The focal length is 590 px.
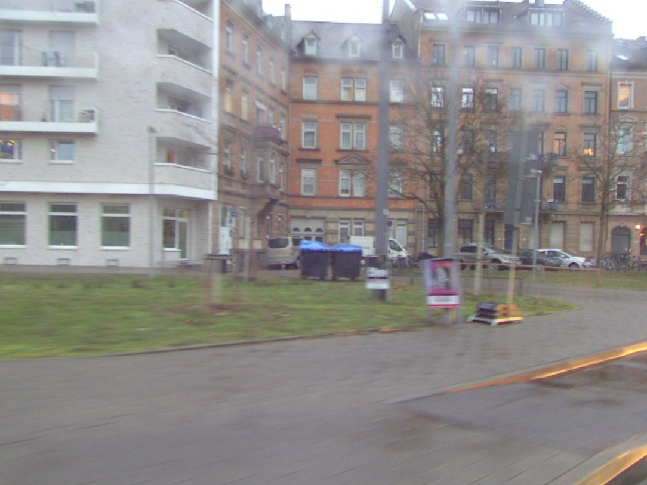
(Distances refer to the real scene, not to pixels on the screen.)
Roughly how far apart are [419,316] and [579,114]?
45184 millimetres

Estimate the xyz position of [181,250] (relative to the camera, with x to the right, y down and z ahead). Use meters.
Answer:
(-8.66, 0.50, 35.22)

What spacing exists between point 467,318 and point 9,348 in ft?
27.6

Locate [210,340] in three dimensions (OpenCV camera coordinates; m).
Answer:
(-1.52, 1.27, 7.79)

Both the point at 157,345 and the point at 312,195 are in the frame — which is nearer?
the point at 157,345

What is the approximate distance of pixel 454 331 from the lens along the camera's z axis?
33.7ft

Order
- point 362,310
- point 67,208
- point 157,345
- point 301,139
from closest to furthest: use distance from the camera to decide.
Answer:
point 157,345
point 362,310
point 67,208
point 301,139

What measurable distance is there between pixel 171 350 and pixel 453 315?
6033 millimetres

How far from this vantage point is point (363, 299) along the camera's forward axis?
15554mm

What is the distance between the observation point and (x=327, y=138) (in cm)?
4757

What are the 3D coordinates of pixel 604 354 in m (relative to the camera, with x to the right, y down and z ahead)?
(4.11, 1.60, 9.35)

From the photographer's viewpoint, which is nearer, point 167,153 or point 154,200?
point 154,200

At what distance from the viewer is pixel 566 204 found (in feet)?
168

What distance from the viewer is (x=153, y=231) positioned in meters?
31.0

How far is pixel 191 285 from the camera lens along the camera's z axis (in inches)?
716

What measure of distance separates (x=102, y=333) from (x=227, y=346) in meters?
2.14

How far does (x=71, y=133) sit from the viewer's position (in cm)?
2987

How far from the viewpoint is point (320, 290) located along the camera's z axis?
57.2 ft

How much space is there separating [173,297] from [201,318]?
4453 mm

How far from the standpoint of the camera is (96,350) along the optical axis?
22.7 feet

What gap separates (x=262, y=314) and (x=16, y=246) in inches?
951

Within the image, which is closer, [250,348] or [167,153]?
[250,348]

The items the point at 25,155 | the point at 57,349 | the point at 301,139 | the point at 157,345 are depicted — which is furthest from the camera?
the point at 301,139
